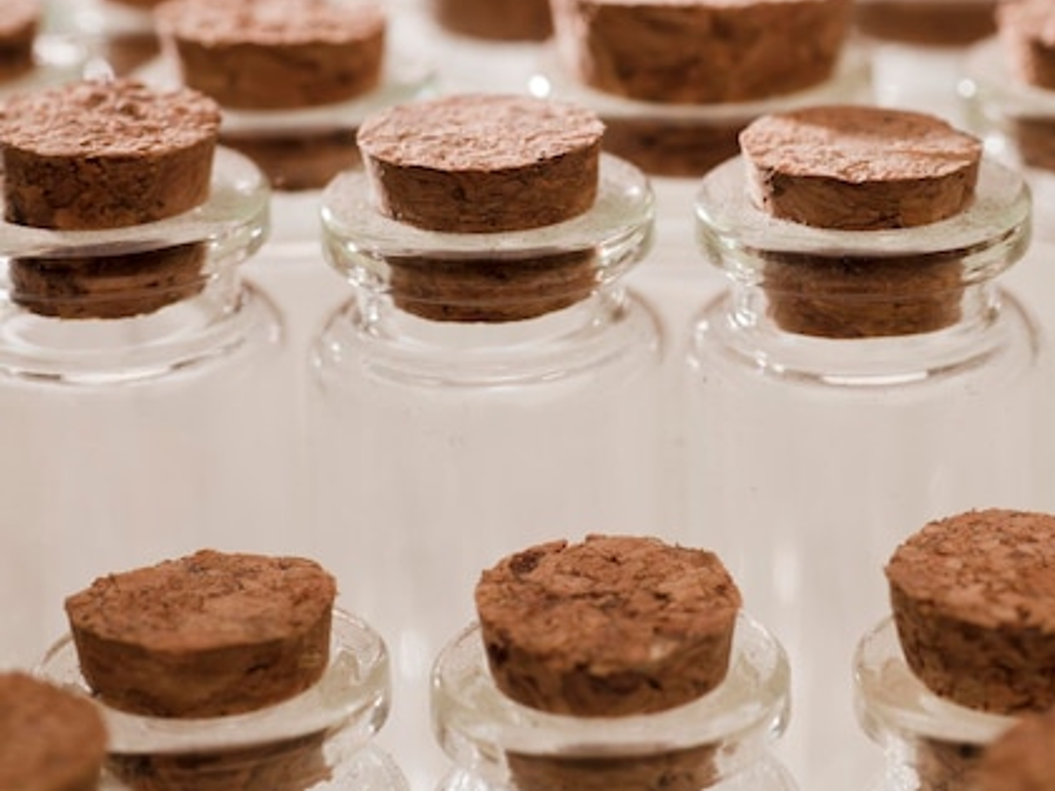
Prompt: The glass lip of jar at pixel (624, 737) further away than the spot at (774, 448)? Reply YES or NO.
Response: NO

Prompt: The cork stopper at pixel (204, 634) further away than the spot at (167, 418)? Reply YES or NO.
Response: NO

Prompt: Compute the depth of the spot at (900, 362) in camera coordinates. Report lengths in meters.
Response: ~0.252 m

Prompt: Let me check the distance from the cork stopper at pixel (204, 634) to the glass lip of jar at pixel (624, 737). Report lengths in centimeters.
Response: ~2.4 cm

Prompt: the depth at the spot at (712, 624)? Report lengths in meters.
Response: ~0.220 m

